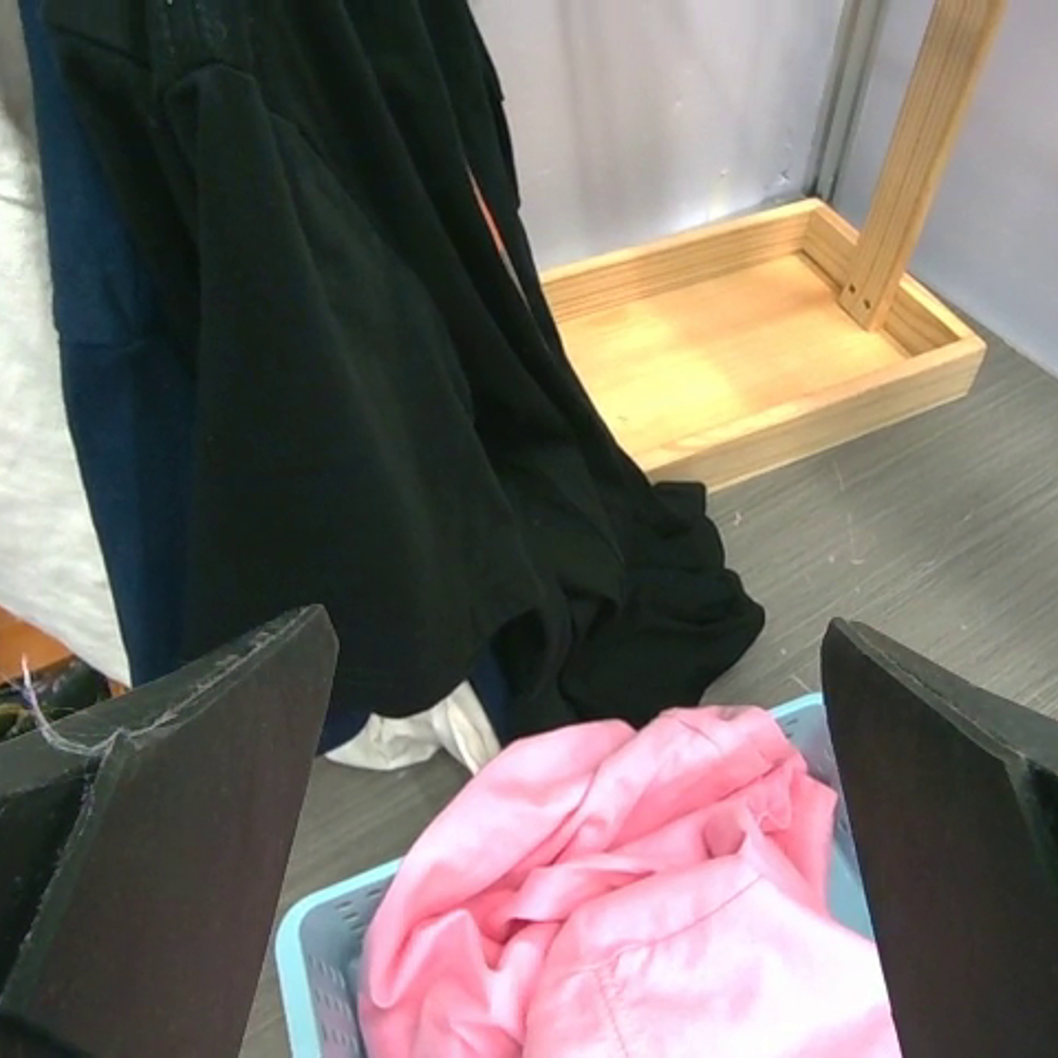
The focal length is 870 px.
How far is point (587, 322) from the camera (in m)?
0.758
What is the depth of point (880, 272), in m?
0.713
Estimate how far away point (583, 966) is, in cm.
35.3
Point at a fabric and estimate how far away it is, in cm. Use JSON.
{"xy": [616, 891], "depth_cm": 37.2}
